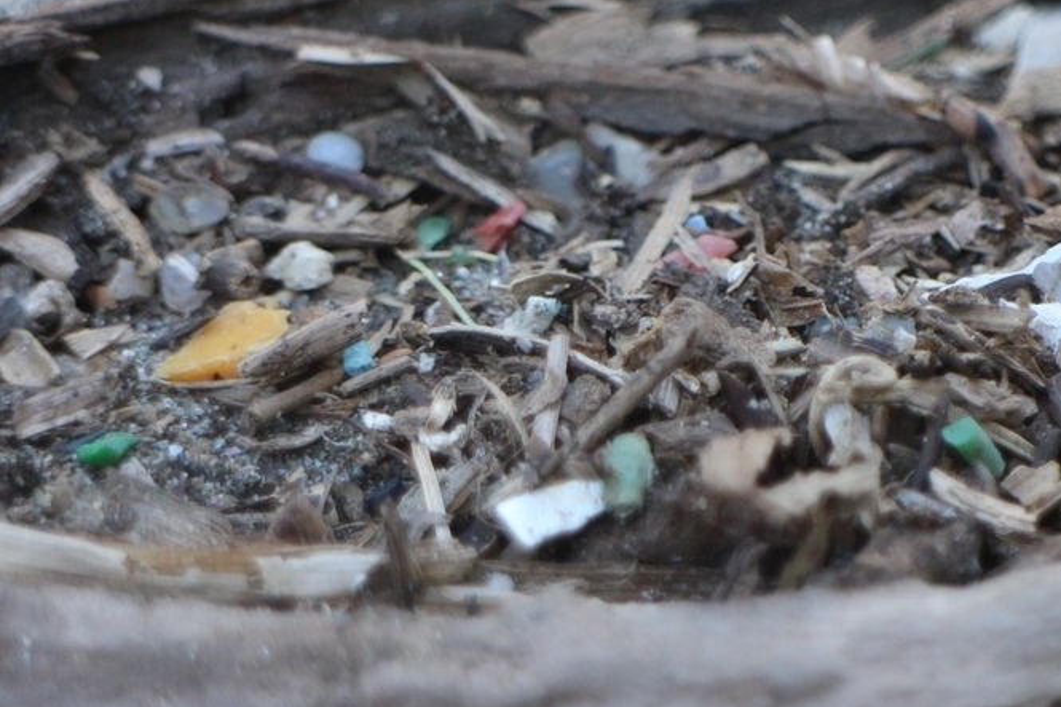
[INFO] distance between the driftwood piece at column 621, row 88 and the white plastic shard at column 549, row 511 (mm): 49
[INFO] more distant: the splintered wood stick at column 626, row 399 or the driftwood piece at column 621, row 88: driftwood piece
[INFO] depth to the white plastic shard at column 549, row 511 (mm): 101
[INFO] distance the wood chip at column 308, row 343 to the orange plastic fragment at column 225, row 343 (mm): 8
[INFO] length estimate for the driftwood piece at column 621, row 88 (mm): 60
